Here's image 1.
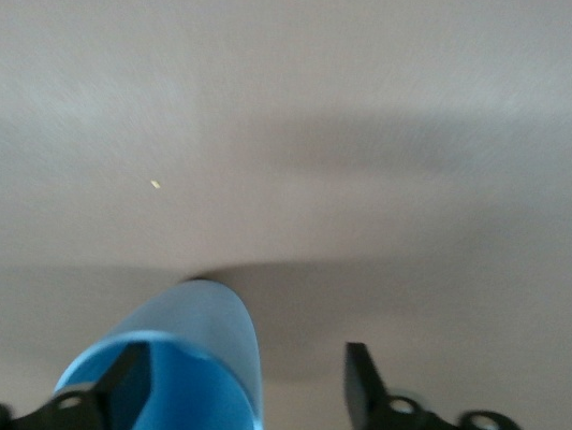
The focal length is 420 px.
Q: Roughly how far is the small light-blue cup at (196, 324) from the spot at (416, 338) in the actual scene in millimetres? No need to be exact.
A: 159 millimetres.
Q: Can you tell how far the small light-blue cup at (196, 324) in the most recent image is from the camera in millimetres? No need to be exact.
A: 174 millimetres.
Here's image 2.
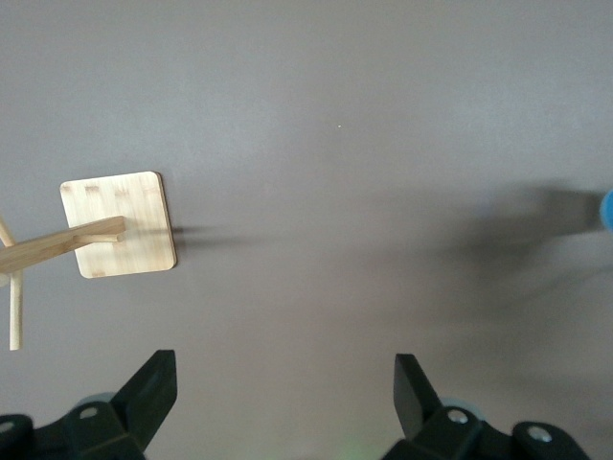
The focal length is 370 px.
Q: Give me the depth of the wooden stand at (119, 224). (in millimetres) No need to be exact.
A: 574 millimetres.
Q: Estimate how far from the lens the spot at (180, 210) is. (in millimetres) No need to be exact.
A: 598 millimetres.
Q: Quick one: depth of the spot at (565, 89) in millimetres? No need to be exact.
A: 555 millimetres.
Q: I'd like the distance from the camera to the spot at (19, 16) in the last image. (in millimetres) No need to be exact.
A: 547 millimetres.
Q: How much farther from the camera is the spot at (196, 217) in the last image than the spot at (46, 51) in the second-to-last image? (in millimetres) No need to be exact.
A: 382 millimetres.
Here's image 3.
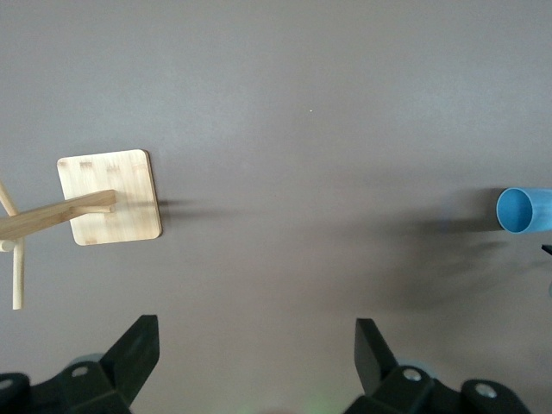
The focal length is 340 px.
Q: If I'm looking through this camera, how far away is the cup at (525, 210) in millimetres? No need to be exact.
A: 562 millimetres.
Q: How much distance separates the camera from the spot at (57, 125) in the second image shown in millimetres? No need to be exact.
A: 576 millimetres.
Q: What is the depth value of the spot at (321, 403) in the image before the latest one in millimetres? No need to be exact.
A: 662 millimetres.
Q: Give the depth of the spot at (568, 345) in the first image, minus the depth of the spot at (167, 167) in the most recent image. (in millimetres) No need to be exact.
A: -311 millimetres.
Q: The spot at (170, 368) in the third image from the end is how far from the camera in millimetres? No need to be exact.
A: 238 millimetres.
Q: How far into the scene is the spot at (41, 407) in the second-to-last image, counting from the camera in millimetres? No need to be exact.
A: 672 millimetres.
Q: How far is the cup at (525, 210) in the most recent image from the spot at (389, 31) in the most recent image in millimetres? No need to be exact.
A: 378 millimetres.
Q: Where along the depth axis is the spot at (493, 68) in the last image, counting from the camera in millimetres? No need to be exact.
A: 549 millimetres.
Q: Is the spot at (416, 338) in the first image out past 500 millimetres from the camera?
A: Nope.
